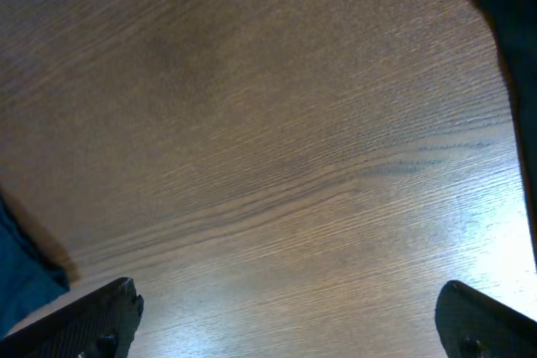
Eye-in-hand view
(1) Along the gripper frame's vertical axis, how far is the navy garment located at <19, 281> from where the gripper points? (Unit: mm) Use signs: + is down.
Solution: 161
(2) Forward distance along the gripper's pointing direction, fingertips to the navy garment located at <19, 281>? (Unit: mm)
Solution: 178
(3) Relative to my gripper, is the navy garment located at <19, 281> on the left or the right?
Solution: left
